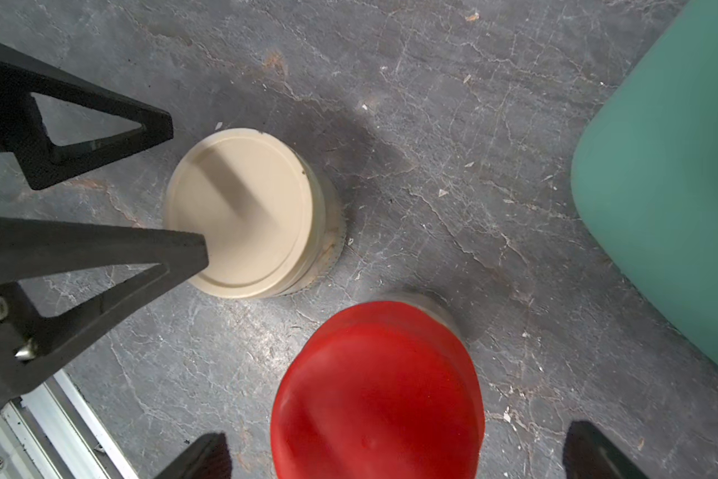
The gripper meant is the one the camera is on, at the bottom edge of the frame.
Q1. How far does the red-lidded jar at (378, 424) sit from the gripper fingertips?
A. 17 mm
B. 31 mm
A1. A

